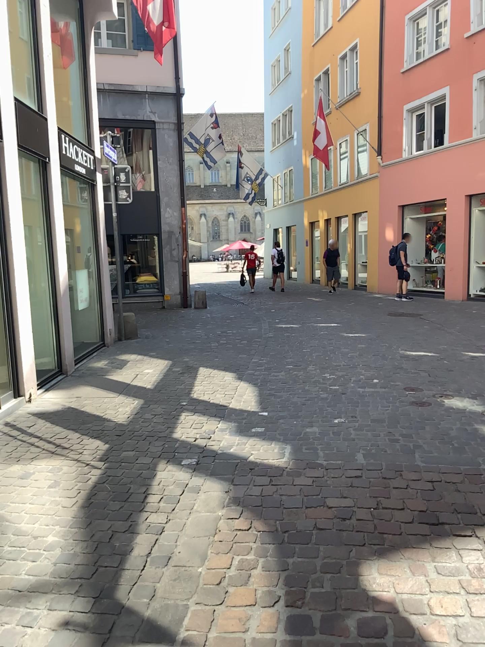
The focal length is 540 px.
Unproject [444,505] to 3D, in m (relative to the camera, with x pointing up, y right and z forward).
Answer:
(-0.93, 1.02, 2.73)

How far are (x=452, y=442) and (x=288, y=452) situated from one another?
111cm

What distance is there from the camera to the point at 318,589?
210 centimetres

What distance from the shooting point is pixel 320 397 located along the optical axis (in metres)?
4.84

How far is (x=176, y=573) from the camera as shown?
2275 millimetres

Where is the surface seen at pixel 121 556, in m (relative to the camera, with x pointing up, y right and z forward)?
(-1.05, -0.55, 2.42)

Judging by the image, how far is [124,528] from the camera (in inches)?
104

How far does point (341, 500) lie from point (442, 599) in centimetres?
86

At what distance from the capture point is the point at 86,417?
176 inches

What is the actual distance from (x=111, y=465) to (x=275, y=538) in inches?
54.6

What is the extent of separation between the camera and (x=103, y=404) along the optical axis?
4.84 m

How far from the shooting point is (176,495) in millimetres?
2998

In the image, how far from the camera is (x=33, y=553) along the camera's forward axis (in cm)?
242

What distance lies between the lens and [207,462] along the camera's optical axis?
3.46 metres

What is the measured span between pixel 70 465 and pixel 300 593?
1.90m

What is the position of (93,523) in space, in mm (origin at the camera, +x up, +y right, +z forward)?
(-1008, -750, 2699)
